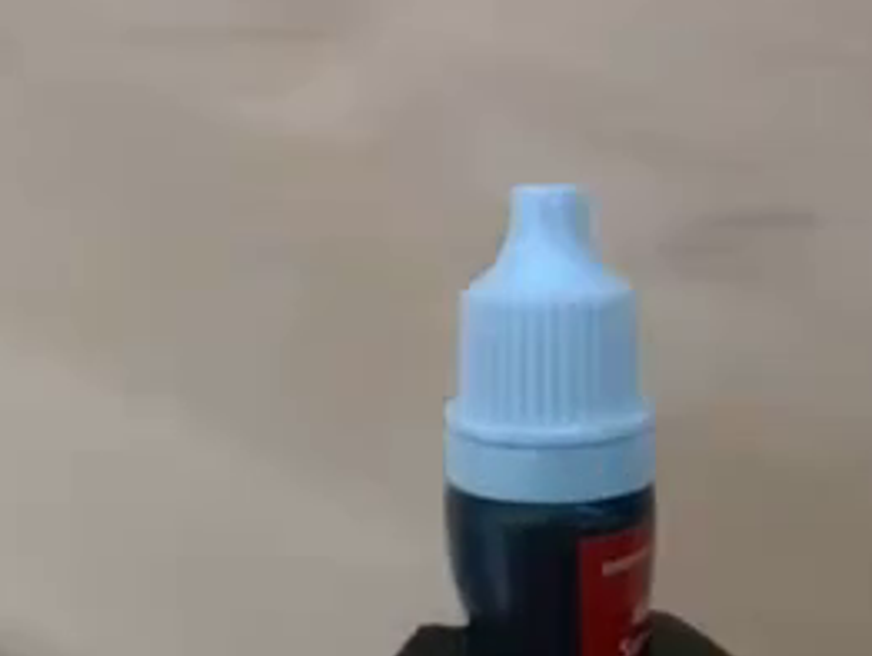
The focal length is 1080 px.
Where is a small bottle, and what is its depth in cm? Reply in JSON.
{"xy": [550, 457], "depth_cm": 9.1}
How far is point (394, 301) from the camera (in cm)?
17.3
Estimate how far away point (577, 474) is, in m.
0.091
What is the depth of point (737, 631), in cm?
15.4
